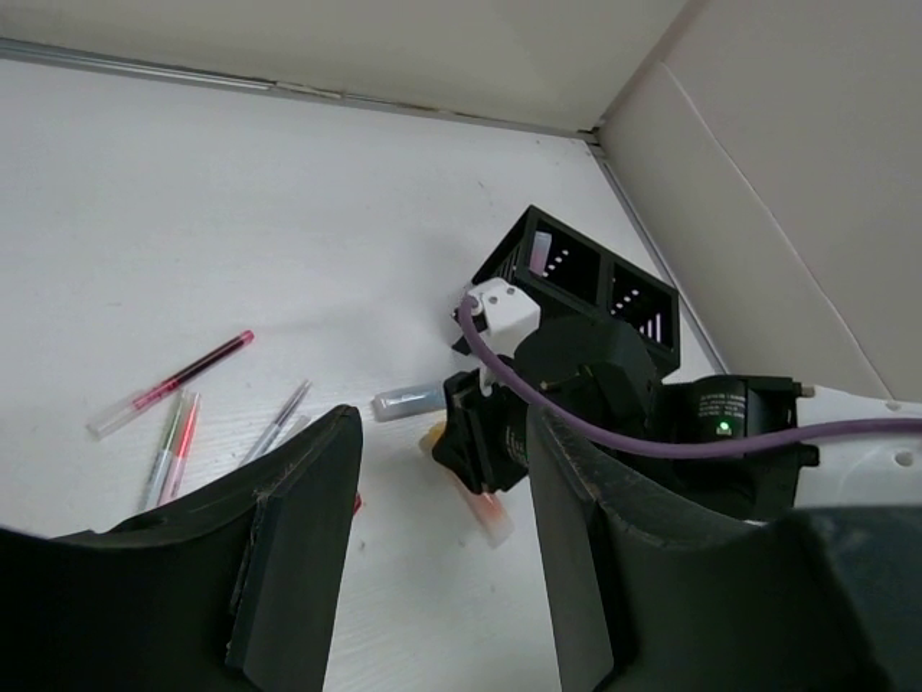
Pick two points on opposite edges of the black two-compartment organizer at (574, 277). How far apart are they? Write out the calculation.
Real size ~ 20.2 cm
Opposite edges: (500, 243), (679, 338)
Size in the image = sqrt((679 - 500)**2 + (338 - 243)**2) = 203 px
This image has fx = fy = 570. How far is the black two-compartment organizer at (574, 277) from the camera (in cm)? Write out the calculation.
Distance from the camera = focal length * real size / size in the image = 570 * 20.2 / 203 = 56.7 cm
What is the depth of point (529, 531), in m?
0.53
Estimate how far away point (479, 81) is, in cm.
79.5
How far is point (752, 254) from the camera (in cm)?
80.0
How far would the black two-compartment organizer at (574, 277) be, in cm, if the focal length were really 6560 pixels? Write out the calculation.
Distance from the camera = focal length * real size / size in the image = 6560 * 20.2 / 203 = 652.8 cm
